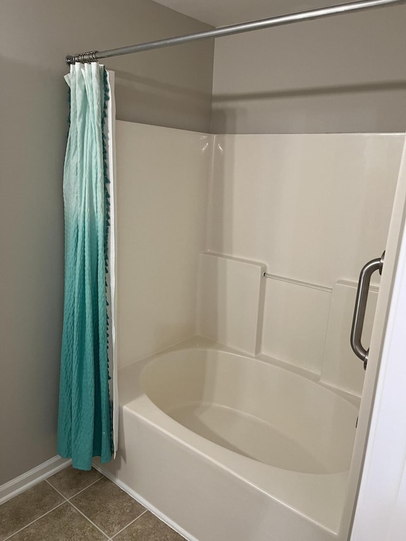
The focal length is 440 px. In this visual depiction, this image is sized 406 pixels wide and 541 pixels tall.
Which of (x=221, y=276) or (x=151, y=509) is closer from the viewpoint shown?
(x=151, y=509)

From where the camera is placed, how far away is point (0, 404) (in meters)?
1.89

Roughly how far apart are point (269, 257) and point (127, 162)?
90 centimetres

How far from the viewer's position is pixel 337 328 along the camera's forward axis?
215 cm

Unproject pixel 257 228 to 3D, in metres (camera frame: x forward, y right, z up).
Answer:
(2.40, 0.30, 0.23)

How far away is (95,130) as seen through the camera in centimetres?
170

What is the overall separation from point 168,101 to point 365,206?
1.13 meters

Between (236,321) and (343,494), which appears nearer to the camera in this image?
(343,494)

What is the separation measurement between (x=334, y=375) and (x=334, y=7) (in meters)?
1.63

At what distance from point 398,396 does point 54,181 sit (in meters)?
1.68

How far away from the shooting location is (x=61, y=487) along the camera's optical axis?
2066mm

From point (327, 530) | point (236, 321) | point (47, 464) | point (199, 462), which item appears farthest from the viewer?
point (236, 321)

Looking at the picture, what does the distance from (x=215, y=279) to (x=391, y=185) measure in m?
1.09

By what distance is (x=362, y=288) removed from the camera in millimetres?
1387

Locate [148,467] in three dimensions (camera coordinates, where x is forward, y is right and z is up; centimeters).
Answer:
(192, -24, -86)

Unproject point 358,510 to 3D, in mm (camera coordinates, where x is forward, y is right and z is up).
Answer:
(609, 216, -334)

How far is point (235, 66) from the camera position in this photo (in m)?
2.43

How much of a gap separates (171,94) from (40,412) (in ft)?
5.61

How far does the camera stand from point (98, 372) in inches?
76.1

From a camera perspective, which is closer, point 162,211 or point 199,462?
point 199,462

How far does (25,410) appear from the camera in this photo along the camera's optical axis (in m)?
1.98

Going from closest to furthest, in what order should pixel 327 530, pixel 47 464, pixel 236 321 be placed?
pixel 327 530
pixel 47 464
pixel 236 321

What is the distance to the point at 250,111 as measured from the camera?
2.40 meters
